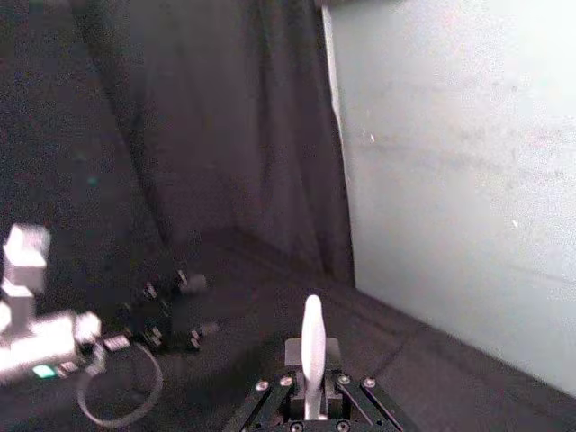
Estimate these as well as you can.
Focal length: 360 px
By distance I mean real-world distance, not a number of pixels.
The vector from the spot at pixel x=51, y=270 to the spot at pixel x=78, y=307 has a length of 14 cm.
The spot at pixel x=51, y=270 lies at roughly 78 cm from the camera.
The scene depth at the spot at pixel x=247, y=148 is 89 cm.
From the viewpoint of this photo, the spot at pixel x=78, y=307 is 71 cm away.
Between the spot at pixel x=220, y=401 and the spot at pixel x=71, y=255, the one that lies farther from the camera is the spot at pixel x=71, y=255.
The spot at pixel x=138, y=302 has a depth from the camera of 43 cm.
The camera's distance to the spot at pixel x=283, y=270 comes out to 70 cm.
